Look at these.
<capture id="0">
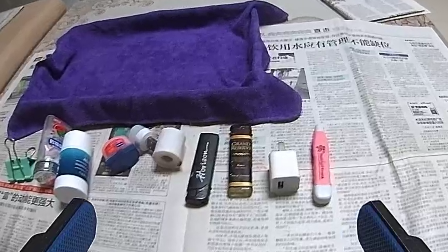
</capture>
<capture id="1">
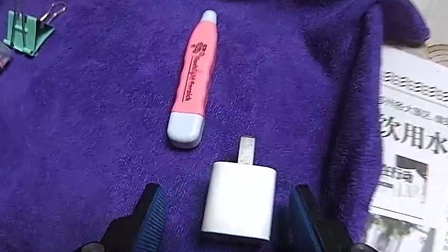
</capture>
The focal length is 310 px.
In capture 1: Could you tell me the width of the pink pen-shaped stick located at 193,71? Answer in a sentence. It's about 0.016 m across.
